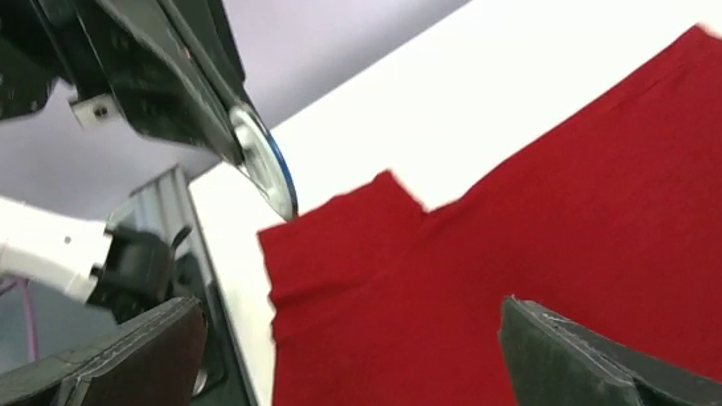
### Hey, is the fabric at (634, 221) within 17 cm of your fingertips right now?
no

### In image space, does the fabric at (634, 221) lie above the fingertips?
yes

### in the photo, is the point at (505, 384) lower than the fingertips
yes

